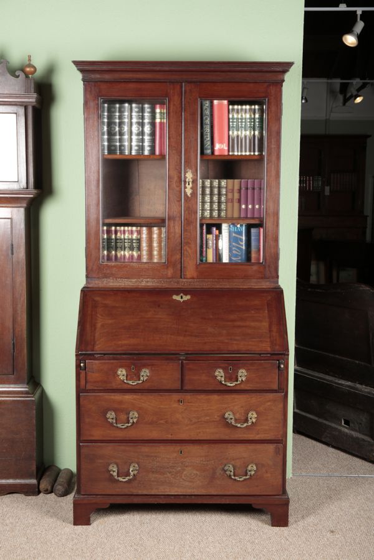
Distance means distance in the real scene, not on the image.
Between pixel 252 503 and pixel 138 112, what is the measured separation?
1902 millimetres

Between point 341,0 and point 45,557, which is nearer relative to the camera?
point 45,557

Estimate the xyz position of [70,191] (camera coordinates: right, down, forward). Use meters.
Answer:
(-0.61, -0.47, 3.15)

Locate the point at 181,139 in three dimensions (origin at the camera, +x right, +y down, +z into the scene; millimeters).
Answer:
(-24, -648, 2736)

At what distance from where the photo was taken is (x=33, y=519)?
2.82 meters

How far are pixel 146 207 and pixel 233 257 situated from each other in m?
0.48

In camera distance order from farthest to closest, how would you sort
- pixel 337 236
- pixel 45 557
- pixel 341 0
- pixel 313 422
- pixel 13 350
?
pixel 337 236 → pixel 341 0 → pixel 313 422 → pixel 13 350 → pixel 45 557

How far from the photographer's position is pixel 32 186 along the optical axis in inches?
115

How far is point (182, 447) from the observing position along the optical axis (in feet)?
9.06

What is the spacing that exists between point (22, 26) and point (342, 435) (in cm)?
297

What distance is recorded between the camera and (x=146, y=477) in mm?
2779

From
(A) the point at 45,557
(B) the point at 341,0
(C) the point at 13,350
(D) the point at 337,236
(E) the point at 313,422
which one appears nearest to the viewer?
(A) the point at 45,557

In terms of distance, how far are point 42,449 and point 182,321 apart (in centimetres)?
117

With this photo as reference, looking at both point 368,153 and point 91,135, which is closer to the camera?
point 91,135

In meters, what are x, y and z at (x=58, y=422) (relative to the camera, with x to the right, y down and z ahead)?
(-0.71, 0.79, 3.29)

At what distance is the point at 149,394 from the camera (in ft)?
9.02

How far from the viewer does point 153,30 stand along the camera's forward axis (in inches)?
121

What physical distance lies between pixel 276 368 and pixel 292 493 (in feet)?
2.72

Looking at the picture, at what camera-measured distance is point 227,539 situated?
8.77ft

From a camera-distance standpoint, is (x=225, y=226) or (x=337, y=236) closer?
(x=225, y=226)

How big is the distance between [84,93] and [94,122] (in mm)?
138

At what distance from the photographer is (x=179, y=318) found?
2.78m

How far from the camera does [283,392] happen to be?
2.75 meters
